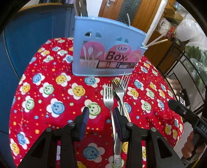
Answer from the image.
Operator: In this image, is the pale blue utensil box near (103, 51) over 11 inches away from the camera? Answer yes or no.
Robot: No
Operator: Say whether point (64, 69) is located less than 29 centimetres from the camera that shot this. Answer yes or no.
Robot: Yes
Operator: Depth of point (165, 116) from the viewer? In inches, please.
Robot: 7.2 inches
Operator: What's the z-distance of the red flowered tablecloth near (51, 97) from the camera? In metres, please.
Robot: 0.147 metres
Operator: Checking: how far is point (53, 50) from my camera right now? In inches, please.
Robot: 9.6 inches
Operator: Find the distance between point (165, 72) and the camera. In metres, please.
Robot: 0.654 metres
